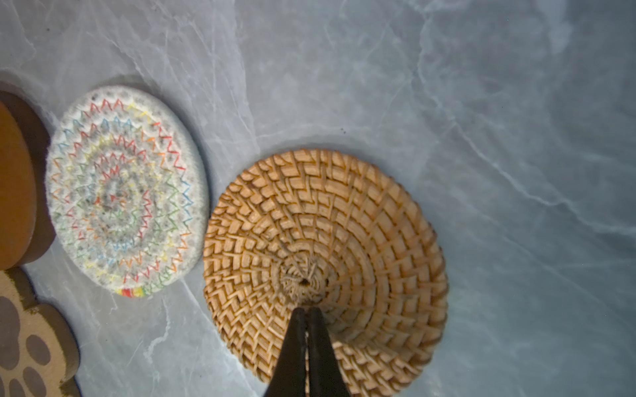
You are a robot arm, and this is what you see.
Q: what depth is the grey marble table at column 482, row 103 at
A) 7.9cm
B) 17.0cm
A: A
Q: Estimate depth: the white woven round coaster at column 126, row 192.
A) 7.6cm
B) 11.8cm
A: B
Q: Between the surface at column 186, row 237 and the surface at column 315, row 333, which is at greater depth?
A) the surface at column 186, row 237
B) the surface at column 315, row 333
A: A
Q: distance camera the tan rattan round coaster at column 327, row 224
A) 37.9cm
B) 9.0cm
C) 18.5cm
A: B
